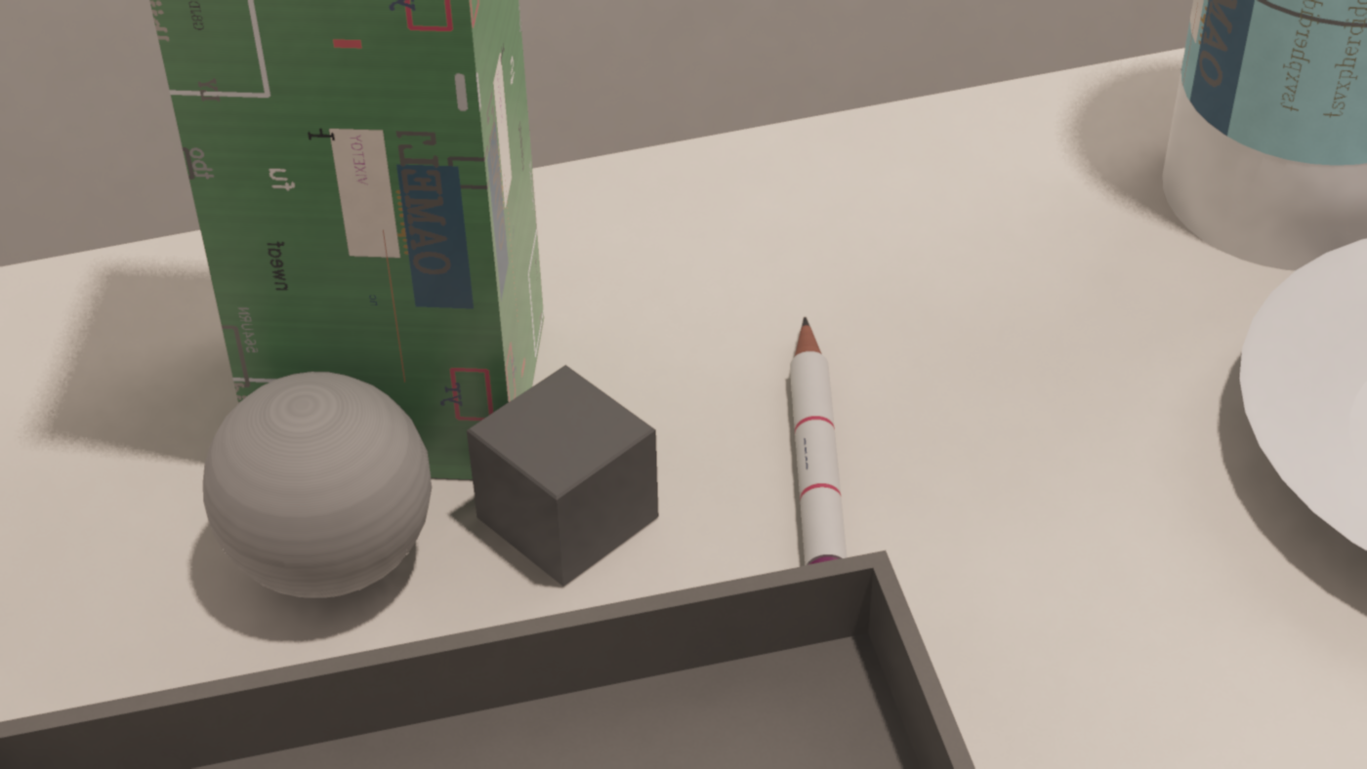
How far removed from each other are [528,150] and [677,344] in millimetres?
76

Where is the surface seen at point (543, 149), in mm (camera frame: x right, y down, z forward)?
(-64, -107, 988)

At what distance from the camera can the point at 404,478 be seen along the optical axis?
1.746 feet

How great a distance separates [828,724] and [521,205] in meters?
0.159

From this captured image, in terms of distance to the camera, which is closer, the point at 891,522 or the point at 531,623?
the point at 531,623

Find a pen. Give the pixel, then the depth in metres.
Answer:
[816,452], 0.578 metres

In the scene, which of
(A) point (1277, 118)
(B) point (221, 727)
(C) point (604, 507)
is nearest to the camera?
(B) point (221, 727)

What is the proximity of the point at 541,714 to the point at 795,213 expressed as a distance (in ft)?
0.667

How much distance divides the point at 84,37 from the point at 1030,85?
0.399 metres

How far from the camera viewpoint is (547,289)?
64.2 cm

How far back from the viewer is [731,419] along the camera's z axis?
0.602 metres

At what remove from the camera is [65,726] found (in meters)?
0.496

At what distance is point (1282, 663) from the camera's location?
1.768 ft

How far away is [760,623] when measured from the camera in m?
0.530

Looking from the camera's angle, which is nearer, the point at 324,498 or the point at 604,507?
the point at 324,498

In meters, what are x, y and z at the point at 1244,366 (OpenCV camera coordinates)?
(0.151, -0.005, 0.585)

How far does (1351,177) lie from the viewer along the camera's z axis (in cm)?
61.8

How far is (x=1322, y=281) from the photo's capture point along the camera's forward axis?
2.009 ft
